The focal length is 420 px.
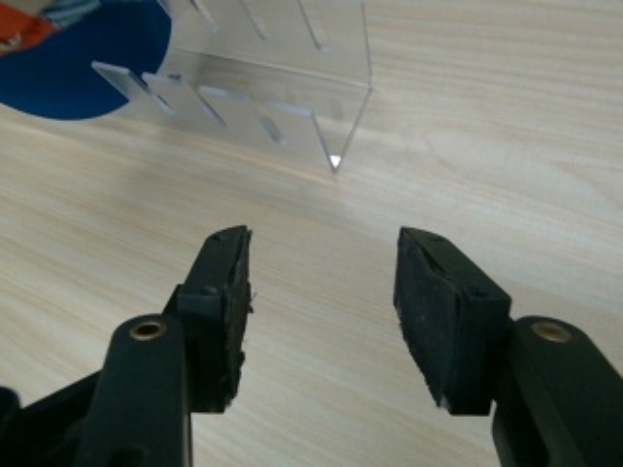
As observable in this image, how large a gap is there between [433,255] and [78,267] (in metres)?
0.267

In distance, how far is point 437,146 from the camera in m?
0.250

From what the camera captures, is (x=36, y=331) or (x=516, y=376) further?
(x=36, y=331)

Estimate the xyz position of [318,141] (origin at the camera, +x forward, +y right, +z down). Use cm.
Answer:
(22.4, 0.3, -4.9)

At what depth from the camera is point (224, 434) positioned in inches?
8.98

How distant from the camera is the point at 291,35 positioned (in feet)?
0.888

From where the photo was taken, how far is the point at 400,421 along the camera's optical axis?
213 millimetres

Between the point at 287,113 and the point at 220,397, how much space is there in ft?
0.507

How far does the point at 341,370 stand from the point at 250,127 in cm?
14.3

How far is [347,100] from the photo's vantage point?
0.886ft

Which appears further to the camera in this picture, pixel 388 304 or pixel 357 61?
pixel 357 61

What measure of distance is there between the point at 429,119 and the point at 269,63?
0.116 meters

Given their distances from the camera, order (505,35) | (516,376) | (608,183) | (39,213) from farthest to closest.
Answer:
1. (39,213)
2. (505,35)
3. (608,183)
4. (516,376)

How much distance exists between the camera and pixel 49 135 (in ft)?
1.055

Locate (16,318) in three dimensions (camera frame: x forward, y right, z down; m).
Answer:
(0.279, -0.204, 0.059)

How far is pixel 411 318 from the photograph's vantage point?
9.3 cm

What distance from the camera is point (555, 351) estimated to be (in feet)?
0.214

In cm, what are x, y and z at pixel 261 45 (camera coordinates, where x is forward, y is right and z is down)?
(28.8, -3.4, -12.9)

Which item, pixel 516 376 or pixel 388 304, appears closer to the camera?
pixel 516 376

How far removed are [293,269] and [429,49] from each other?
0.533 ft

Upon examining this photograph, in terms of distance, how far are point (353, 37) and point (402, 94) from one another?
1.79 inches

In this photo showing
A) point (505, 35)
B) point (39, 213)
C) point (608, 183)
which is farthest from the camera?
point (39, 213)

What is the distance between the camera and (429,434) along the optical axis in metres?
0.209
